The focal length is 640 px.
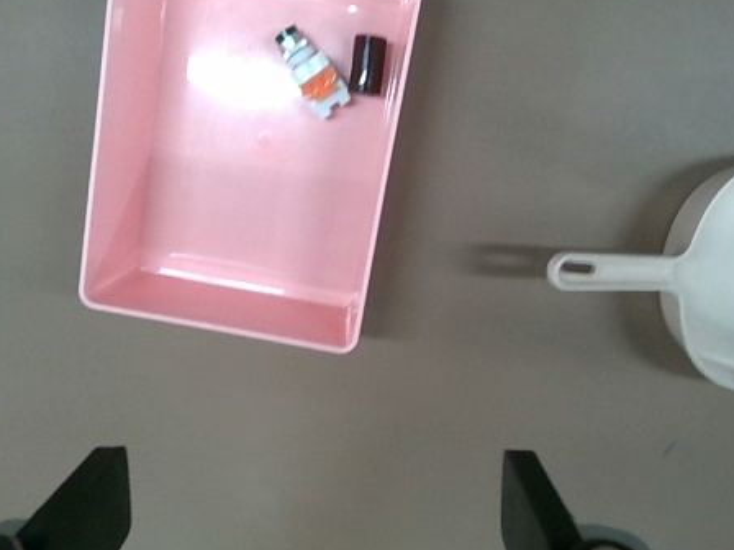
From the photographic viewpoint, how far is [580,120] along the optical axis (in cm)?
59.5

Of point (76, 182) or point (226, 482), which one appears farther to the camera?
point (226, 482)

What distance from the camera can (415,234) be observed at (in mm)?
619

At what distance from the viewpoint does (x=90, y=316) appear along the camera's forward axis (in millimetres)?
640

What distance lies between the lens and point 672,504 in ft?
2.217

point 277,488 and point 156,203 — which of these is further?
point 277,488

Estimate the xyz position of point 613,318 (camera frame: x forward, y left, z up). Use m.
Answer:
(0.636, -0.245, -0.043)

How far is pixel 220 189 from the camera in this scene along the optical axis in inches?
24.02

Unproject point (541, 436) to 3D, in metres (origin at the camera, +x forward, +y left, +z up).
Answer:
(0.662, -0.179, -0.165)

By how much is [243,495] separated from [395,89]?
44.5 cm

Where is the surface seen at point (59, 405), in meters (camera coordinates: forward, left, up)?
(0.661, 0.321, -0.136)

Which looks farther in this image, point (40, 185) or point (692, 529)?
point (692, 529)

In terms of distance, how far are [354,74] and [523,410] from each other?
0.372 meters

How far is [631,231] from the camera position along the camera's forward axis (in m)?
0.617

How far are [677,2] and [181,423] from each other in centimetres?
63.2

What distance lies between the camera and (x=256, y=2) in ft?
1.877

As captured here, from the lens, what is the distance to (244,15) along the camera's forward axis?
0.575m

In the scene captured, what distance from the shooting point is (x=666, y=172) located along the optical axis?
0.605 metres

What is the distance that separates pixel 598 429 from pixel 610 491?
7.1cm

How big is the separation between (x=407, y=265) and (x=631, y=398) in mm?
267

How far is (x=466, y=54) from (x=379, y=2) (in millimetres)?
93
